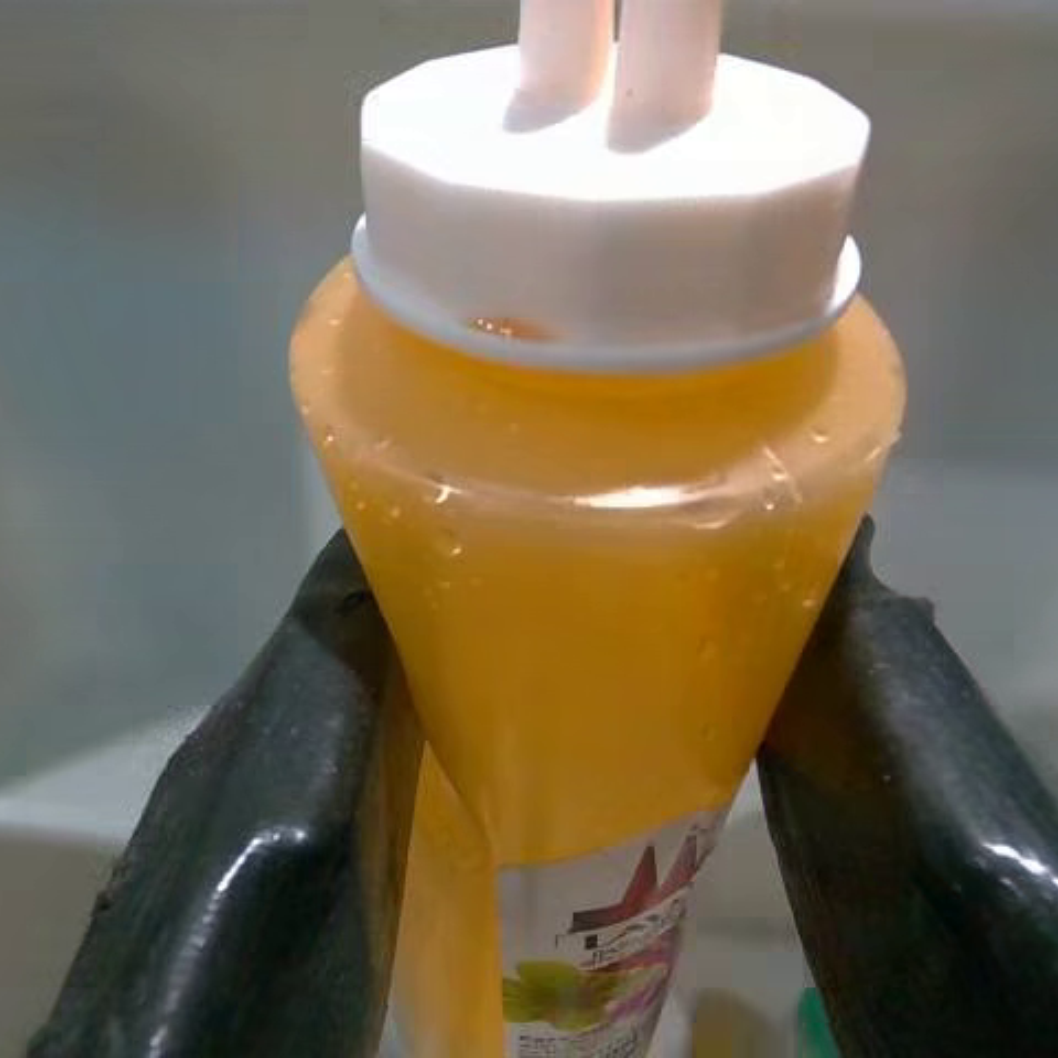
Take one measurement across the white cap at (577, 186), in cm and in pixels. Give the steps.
Physical size: about 3.4 cm
Endpoints: (364, 186), (854, 186)
Size in the image = 854 - 364 = 490 px
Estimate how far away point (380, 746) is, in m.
0.064
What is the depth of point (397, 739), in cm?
7.0
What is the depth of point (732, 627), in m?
0.062
